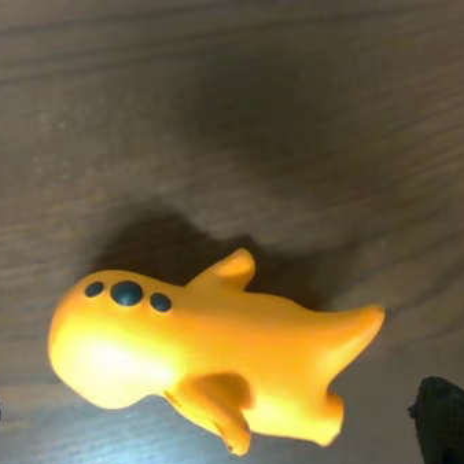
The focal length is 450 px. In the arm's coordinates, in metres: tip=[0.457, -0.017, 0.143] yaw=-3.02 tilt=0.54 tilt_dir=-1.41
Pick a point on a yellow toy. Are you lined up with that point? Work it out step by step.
Yellow toy: at (206, 349)
Going straight down, the gripper lands at: (207, 352)
Gap right in the image ≈ 0.000 m
Gap up in the image ≈ 0.001 m
Image right, in the arm's axes = (cos(yaw), sin(yaw)) = (cos(-3.02), sin(-3.02)) = (-0.993, -0.121)
Image up, in the arm's axes = (-sin(yaw), cos(yaw)) = (0.121, -0.993)
Move = gap right · image right + gap up · image up = 0.000 · (-0.993, -0.121) + 0.001 · (0.121, -0.993) = (0.000, -0.001) m
Target = tip + move = (0.457, -0.017) + (0.000, -0.001) = (0.457, -0.018) m
Length of the move = √(0.000² + (-0.001)²) = 0.001 m
Lined up (within 0.02 m)? 0.001 < 0.02, so yes
